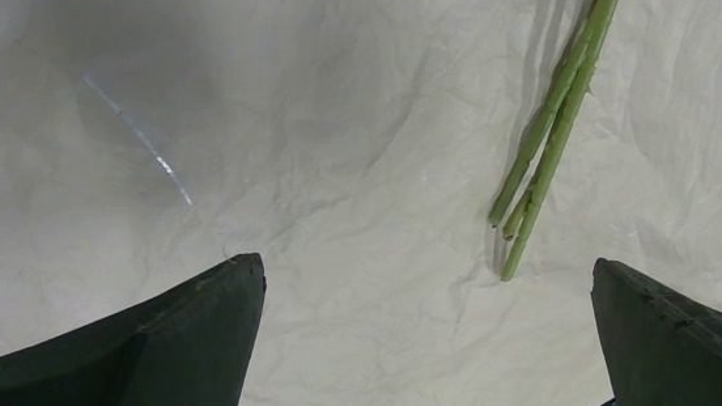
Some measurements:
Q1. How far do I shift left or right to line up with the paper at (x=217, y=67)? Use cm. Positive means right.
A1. -6

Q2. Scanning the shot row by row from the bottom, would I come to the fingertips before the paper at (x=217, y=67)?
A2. yes

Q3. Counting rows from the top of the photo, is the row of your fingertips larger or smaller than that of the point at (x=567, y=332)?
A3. smaller

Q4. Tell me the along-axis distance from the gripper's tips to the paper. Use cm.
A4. 5

